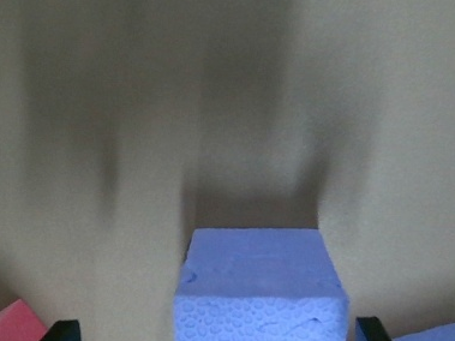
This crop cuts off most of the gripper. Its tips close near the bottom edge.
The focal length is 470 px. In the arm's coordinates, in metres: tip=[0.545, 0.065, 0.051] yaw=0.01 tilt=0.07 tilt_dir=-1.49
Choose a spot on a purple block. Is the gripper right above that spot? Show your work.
Purple block: pixel (262, 303)
Spot straight below the gripper: (219, 324)
Gap right in the picture ≈ 0.015 m
Gap up in the picture ≈ 0.010 m
Picture right, in the arm's axes = (cos(yaw), sin(yaw)) = (cos(0.01), sin(0.01)) = (1.000, 0.010)
Picture up, in the arm's axes = (-sin(yaw), cos(yaw)) = (-0.010, 1.000)
Move = gap right × picture right + gap up × picture up = 0.015 × (1.000, 0.010) + 0.010 × (-0.010, 1.000) = (0.015, 0.010) m
Goal = tip + move = (0.545, 0.065) + (0.015, 0.010) = (0.560, 0.075) m
Length of the move = √(0.015² + 0.010²) = 0.018 m
Lined up (within 0.02 m)? 0.018 < 0.02, so yes
